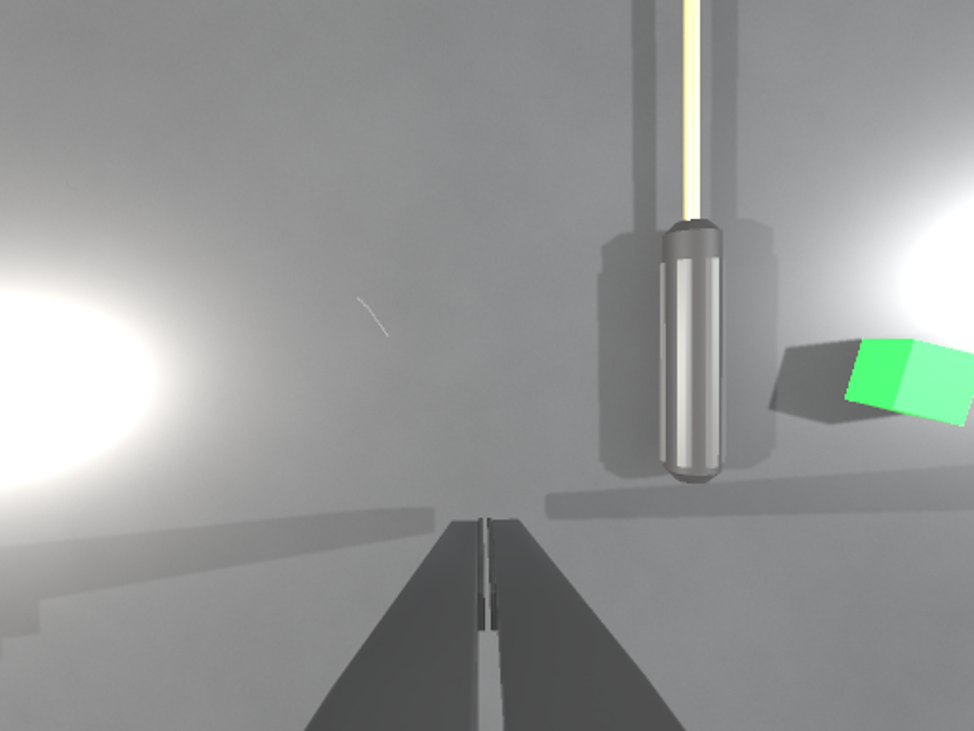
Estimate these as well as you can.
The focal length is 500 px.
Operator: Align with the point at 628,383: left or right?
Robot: right
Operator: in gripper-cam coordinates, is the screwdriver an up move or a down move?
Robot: up
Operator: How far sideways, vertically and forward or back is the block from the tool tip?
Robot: right: 10.1 centimeters / up: 3.8 centimeters / back: 0.6 centimeters
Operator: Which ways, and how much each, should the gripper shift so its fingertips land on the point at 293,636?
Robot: left: 5.5 centimeters / down: 3.8 centimeters / forward: 2.0 centimeters
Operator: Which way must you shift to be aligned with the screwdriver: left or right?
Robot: right
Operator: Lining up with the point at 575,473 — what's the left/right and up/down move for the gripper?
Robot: right: 2.5 centimeters / up: 1.1 centimeters
